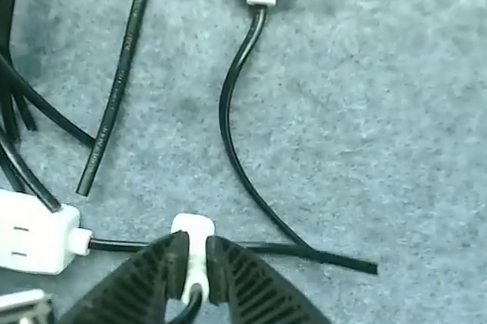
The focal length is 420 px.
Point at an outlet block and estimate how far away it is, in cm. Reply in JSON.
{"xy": [12, 229], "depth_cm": 17.0}
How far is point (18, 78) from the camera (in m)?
0.168
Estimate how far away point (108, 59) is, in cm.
18.1
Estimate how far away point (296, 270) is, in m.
0.197
